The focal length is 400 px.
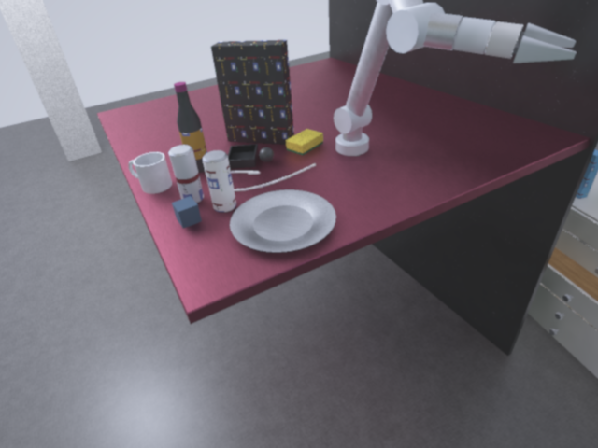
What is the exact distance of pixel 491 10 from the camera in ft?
3.860

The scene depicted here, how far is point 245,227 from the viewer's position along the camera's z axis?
0.830 meters

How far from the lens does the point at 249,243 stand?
0.780 metres

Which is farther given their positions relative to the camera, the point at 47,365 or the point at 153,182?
the point at 47,365

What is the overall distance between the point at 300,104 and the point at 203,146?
531 mm

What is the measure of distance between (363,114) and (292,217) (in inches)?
14.39

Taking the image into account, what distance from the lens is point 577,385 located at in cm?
149.5

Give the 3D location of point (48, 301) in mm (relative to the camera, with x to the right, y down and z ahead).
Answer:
(-1301, 400, 1994)

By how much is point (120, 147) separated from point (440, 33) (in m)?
0.993

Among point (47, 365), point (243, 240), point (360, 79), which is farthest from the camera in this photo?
point (47, 365)

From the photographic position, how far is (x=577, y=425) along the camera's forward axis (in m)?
1.380

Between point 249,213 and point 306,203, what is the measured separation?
12.7 centimetres

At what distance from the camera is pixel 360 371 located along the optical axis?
157.9 centimetres

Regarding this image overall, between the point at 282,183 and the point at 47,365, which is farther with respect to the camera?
the point at 47,365

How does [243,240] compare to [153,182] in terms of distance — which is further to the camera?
[153,182]

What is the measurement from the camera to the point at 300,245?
0.763 meters

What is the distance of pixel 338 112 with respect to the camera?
1.039 metres

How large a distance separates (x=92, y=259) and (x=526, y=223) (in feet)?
7.093

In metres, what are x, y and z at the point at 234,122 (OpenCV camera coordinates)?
(-0.194, -0.302, 1.171)

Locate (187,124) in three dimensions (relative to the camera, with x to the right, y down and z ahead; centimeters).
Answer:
(-28.1, -25.0, 98.2)

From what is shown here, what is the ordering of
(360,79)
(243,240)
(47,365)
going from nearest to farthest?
(243,240) → (360,79) → (47,365)

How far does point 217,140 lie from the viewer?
122.9cm

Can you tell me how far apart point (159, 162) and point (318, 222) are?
0.429 metres
